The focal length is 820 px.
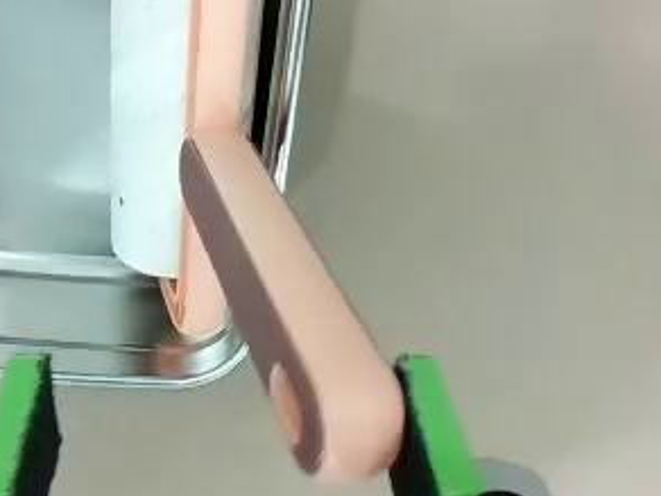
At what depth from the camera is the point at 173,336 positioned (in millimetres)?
280

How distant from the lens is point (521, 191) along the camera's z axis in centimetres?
31.4

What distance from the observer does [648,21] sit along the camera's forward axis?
28.3 centimetres

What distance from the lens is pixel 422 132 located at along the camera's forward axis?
0.963ft

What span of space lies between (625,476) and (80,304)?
0.31 m

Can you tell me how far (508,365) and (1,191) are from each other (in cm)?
22.9

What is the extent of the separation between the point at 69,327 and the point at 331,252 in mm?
103

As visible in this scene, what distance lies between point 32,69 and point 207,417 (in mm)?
172

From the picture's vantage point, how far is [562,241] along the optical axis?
33.1 centimetres

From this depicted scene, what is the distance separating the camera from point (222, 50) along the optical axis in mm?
202

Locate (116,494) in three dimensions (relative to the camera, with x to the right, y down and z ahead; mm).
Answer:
(-101, 121, 376)

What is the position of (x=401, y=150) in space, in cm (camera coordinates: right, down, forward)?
(2.6, -3.5, 29.6)

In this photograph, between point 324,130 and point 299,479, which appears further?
point 299,479

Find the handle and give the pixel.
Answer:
(256,270)

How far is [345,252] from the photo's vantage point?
1.041ft

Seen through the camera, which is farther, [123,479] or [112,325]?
[123,479]

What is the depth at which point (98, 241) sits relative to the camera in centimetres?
29.6

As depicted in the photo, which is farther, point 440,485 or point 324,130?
point 324,130
